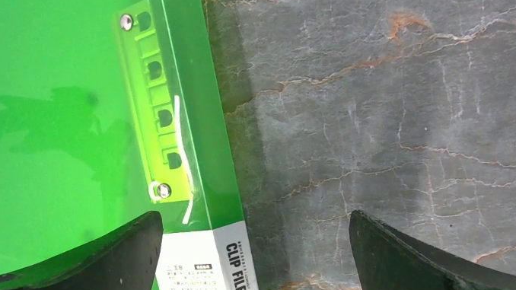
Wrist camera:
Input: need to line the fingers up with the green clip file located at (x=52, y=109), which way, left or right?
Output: left
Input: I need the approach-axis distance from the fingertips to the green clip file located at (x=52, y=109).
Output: roughly 7.7 cm
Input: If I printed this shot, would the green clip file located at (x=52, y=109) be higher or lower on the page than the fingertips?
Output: higher
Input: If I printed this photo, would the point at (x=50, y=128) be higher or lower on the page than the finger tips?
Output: higher
